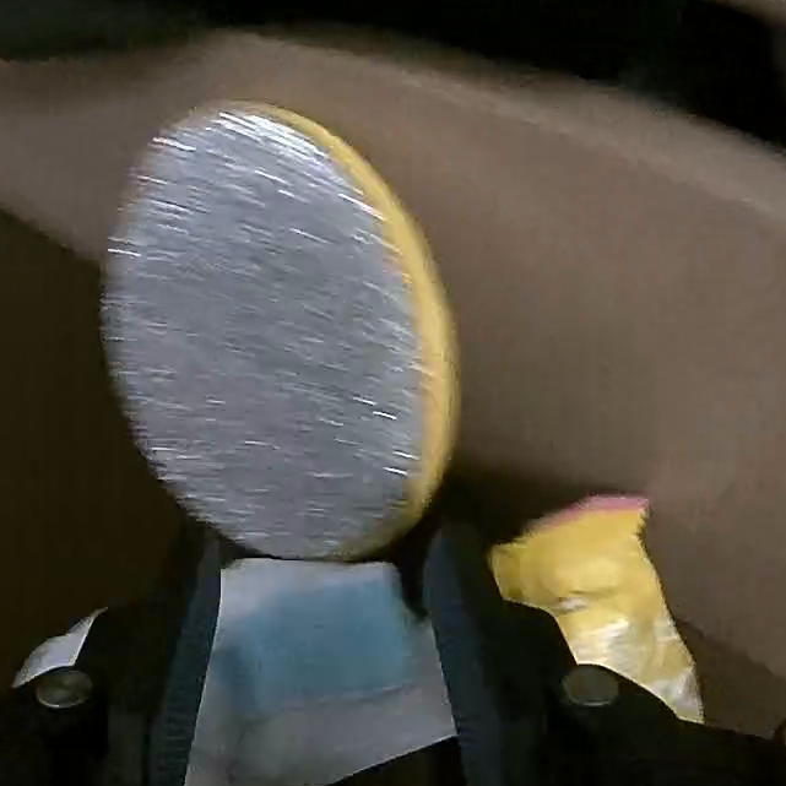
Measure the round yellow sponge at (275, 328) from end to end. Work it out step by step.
Actual size ≈ 10.4 cm
Edge pixels: (213, 108), (342, 561)
Size in the image = √((342 − 213)² + (561 − 108)²) = 471 px
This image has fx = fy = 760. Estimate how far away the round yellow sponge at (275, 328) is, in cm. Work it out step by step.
Distance from the camera = focal length × actual size / size in the image = 760 × 10.4 / 471 = 16.8 cm
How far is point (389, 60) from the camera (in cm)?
13.5
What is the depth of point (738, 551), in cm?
14.1
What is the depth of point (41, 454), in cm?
22.5
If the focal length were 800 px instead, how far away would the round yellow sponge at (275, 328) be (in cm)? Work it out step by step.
Distance from the camera = focal length × actual size / size in the image = 800 × 10.4 / 471 = 17.7 cm
